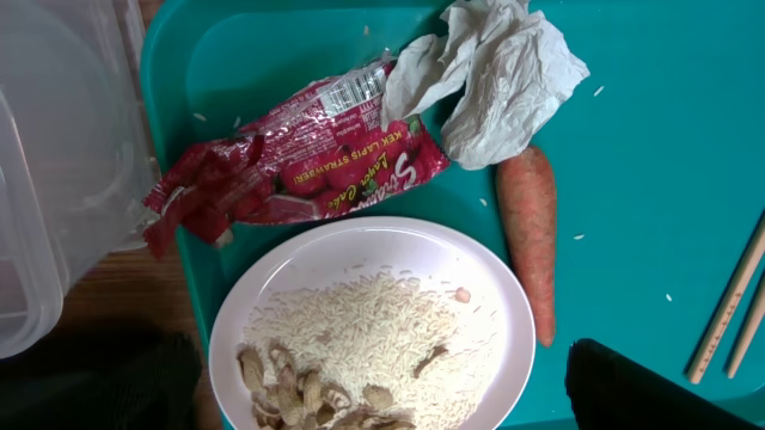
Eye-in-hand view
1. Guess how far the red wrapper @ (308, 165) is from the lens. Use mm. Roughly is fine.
182mm.
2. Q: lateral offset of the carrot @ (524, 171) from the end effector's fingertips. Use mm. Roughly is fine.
Right 69mm.
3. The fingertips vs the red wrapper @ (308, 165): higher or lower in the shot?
Lower.
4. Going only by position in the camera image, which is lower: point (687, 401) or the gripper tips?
Point (687, 401).
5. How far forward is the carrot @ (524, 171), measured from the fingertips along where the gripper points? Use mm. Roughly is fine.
109mm.
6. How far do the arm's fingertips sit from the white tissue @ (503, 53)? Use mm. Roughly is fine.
111mm.
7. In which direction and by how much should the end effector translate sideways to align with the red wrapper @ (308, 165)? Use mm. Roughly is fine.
Left 34mm.
